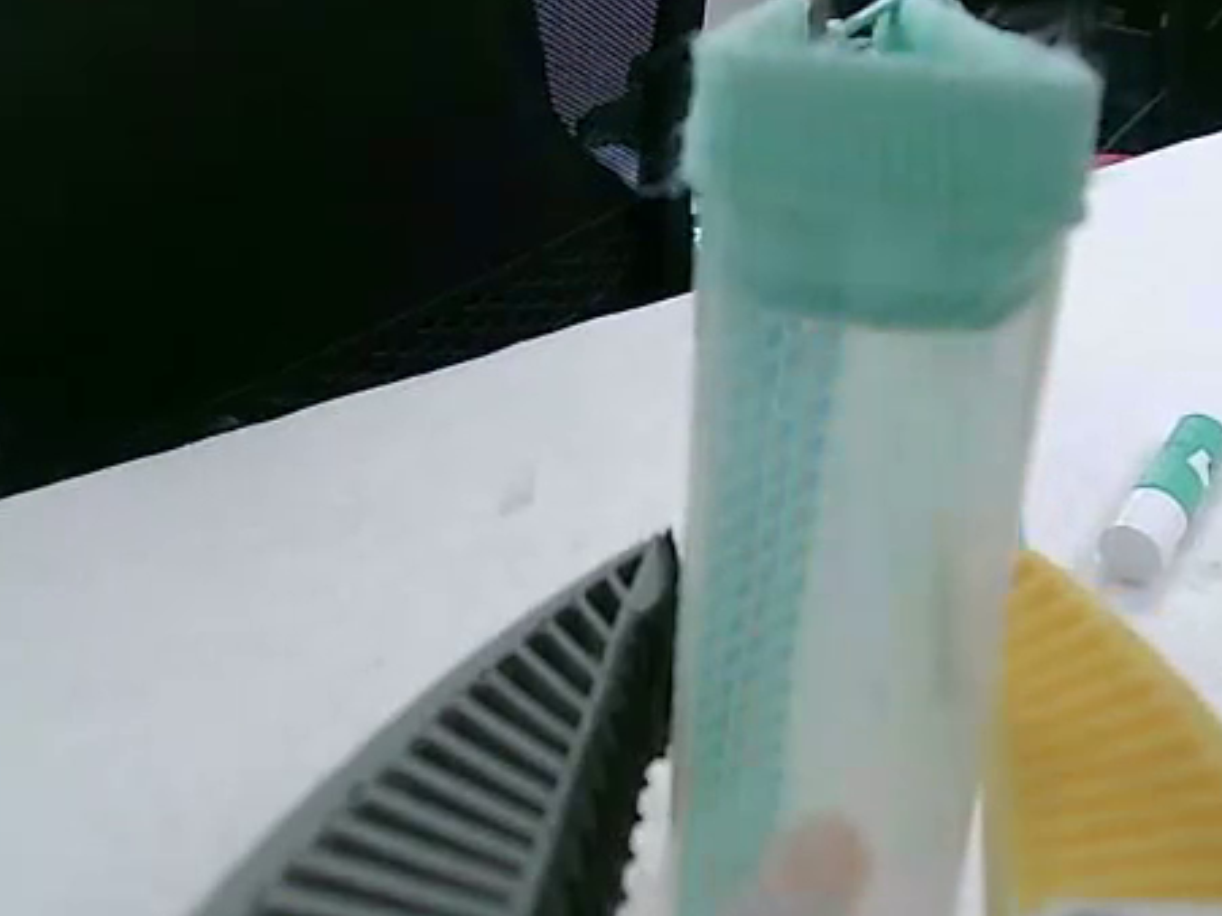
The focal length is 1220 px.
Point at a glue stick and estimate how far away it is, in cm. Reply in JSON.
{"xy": [1166, 489], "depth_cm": 39.1}
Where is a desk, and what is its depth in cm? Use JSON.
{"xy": [247, 605], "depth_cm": 41.0}
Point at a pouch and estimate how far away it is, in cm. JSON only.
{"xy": [879, 307], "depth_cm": 9.1}
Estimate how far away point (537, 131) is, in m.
0.732
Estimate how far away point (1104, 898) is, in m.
0.091
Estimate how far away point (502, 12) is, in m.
0.651
